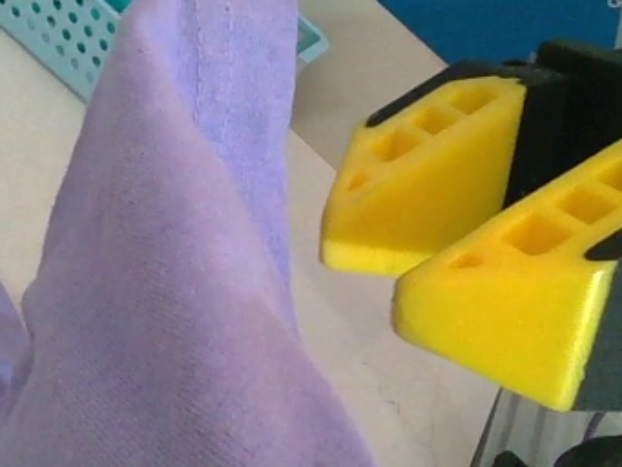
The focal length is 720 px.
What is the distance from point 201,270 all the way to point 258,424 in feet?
0.075

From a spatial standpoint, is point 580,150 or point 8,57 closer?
point 580,150

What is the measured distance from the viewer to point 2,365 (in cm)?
33.5

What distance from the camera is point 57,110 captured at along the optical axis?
0.525m

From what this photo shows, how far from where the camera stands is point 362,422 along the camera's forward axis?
503mm

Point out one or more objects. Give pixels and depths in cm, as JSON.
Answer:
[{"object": "purple t-shirt", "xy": [172, 311], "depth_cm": 8.9}]

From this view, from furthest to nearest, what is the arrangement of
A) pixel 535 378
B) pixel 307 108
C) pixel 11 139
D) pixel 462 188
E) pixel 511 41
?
1. pixel 307 108
2. pixel 511 41
3. pixel 11 139
4. pixel 462 188
5. pixel 535 378

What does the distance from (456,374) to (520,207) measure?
0.481 m

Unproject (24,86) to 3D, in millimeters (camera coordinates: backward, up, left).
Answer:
(-523, 108, 211)

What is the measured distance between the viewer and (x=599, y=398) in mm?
147

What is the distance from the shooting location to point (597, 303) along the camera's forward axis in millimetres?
131

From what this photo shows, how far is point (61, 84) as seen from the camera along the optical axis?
1.794 ft

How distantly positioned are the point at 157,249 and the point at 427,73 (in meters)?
0.619

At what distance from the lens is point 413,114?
0.609 feet

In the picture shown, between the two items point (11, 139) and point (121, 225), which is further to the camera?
point (11, 139)

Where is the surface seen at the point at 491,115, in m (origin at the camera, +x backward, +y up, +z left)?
(-0.178, 0.028, -0.043)

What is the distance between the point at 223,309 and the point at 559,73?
134 millimetres

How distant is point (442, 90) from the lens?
0.190 metres
